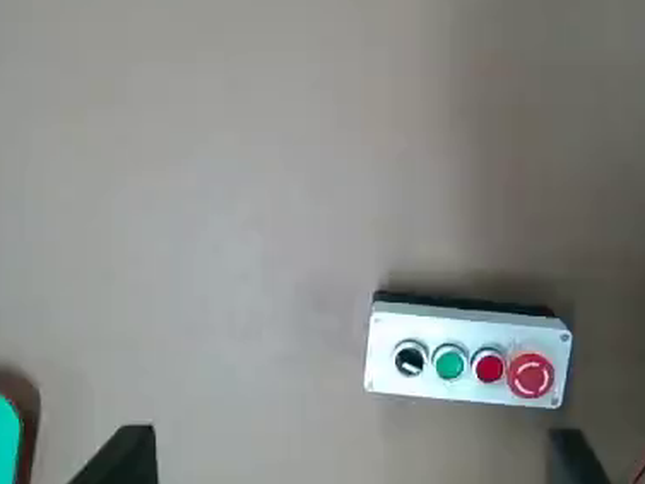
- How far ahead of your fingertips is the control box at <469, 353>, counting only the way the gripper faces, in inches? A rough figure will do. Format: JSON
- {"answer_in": 15}
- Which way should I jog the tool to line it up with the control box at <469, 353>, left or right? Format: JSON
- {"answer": "right"}
